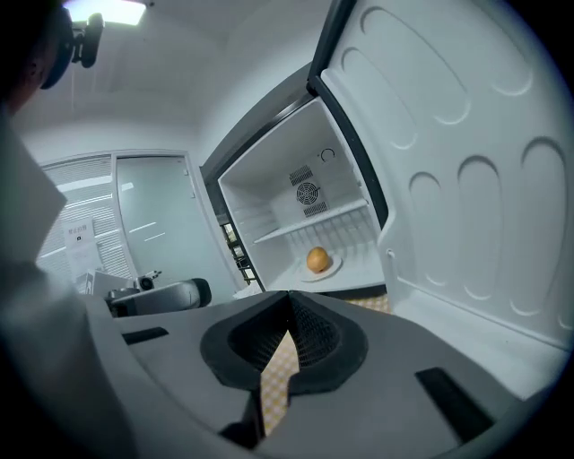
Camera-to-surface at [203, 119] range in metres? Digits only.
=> 1.5
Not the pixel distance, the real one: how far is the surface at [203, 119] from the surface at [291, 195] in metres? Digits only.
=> 2.1
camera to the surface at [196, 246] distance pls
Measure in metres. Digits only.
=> 1.4
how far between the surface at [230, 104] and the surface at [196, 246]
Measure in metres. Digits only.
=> 1.7
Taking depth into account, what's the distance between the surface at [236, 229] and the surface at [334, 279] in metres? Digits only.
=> 0.3
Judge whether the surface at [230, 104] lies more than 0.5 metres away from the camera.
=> Yes.
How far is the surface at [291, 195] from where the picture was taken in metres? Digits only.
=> 0.5
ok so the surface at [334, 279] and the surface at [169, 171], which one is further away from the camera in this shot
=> surface at [169, 171]
